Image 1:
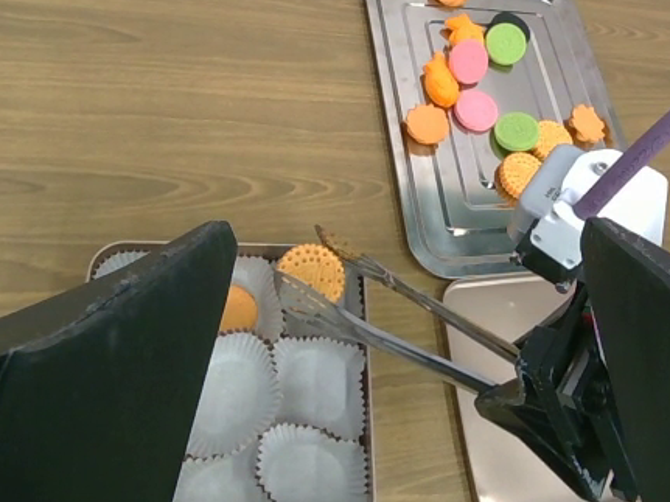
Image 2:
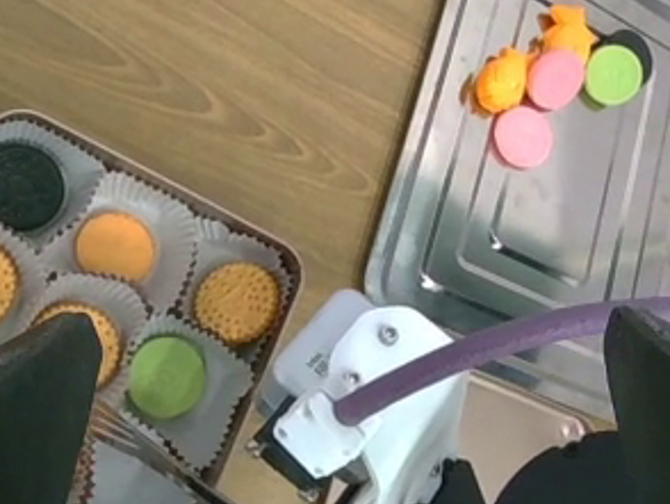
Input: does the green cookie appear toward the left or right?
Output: left
